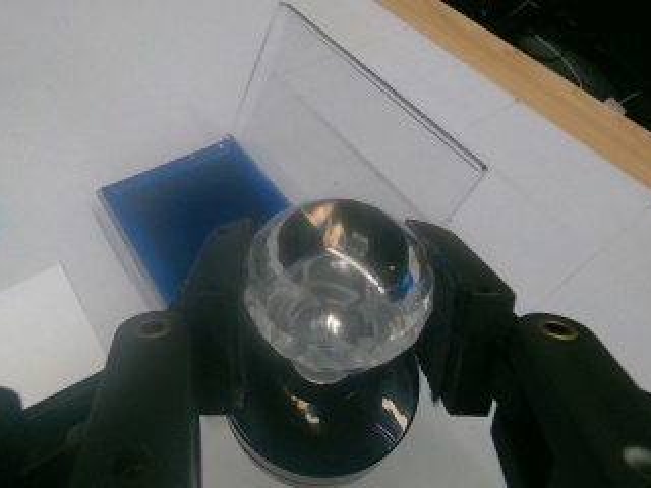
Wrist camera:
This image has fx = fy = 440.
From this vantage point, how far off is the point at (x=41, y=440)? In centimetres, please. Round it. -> 6
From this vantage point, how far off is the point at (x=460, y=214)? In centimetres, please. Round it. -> 28
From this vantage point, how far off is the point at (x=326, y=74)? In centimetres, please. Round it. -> 22
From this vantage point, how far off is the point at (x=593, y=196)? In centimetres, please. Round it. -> 31
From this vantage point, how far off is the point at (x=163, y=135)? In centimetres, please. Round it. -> 28
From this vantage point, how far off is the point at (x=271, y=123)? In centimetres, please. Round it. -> 27
